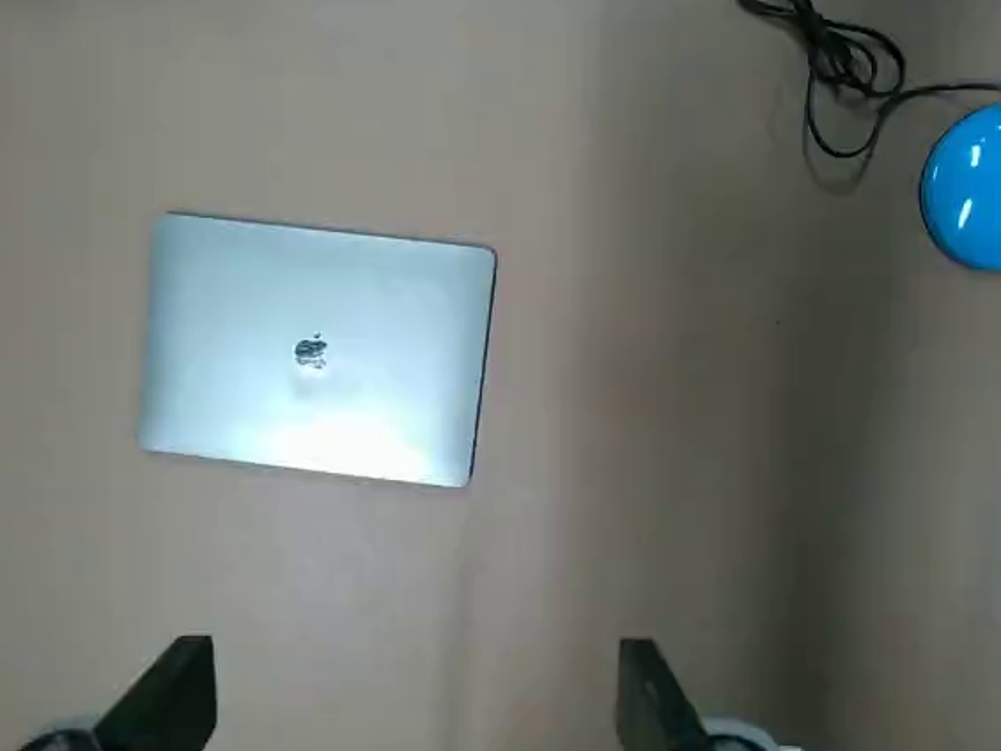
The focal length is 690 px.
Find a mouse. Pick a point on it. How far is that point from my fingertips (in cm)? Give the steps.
Where the fingertips would meet: at (420, 649), depth ≈ 15.6 cm
Mouse: at (971, 176), depth ≈ 57.1 cm
Ahead = object depth − fingertip depth = 57.1 − 15.6 = 41.5 cm
Right of the fingertips ≈ 44.0 cm
Down from the fingertips ≈ -26.0 cm
Distance = √(ahead² + right² + down²) = √(41.5² + 44.0² + (-26.0)²) = 65.8 cm
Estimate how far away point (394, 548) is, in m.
0.63
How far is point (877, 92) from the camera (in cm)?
58.4
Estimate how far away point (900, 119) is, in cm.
58.6
